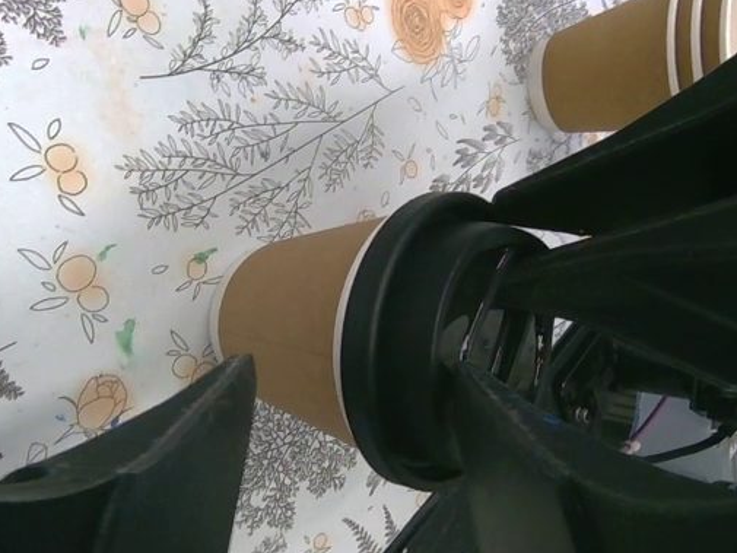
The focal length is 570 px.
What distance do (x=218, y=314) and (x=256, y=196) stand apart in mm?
51

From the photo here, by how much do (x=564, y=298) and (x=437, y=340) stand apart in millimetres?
42

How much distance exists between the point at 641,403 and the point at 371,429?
458 mm

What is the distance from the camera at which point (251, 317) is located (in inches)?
7.55

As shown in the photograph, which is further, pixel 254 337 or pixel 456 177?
pixel 456 177

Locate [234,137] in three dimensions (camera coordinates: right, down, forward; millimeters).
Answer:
(-52, -54, 225)

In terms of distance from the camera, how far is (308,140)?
25.1 cm

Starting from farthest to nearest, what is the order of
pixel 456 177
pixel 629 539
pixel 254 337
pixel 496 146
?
pixel 496 146 > pixel 456 177 > pixel 254 337 > pixel 629 539

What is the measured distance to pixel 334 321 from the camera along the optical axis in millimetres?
153

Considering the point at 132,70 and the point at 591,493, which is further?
the point at 132,70

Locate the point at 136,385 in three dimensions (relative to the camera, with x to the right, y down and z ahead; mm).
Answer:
(-81, 38, 197)

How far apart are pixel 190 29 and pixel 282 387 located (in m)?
0.135

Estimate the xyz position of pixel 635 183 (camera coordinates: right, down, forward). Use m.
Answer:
(0.077, -0.027, 0.168)

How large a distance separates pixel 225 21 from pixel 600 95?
0.759ft

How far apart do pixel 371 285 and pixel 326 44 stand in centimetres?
15.4

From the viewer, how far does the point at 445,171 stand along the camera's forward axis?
1.048 feet

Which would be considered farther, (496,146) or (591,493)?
(496,146)

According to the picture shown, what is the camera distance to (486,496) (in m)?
0.107

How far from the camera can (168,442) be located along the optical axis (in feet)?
0.283

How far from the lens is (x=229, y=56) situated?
22.3 centimetres

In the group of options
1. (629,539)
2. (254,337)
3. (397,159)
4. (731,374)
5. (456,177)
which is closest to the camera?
(629,539)

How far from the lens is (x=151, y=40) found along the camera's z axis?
20.0 cm

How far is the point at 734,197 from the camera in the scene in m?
0.134
